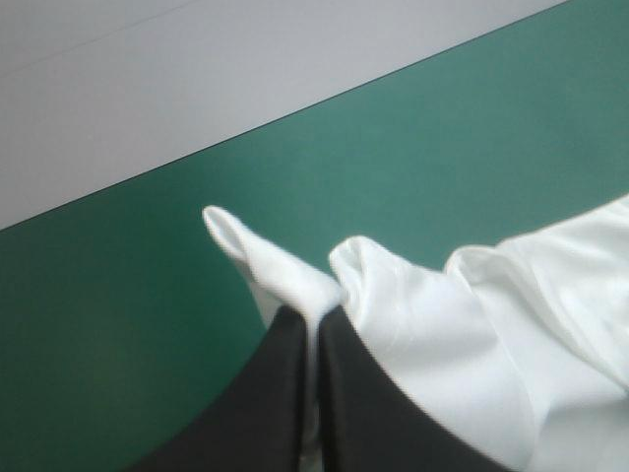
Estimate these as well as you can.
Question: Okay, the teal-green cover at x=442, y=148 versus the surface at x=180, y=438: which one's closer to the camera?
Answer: The closer one is the surface at x=180, y=438.

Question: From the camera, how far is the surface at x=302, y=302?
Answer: Roughly 11.5 cm.

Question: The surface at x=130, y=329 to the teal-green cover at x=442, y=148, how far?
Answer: About 34.6 cm, straight-line.

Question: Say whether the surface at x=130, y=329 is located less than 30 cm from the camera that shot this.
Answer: no

